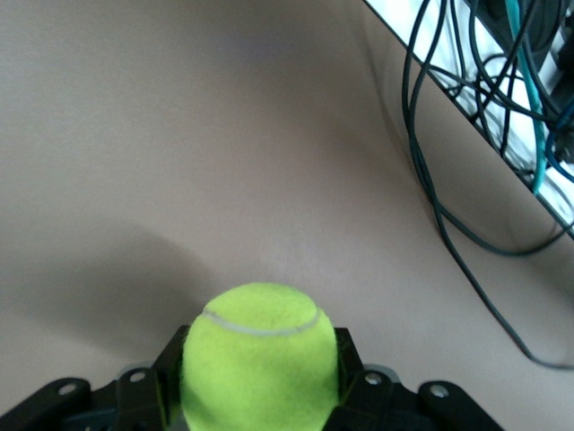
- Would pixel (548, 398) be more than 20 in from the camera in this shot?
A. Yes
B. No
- B
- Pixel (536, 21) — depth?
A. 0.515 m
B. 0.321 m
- B
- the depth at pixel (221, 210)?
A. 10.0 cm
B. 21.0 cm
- B
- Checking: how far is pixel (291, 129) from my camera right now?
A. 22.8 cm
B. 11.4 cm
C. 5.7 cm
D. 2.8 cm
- A
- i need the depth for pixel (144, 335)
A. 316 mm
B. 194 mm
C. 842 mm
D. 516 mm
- B
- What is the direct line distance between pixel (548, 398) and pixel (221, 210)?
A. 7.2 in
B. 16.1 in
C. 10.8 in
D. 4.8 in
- B
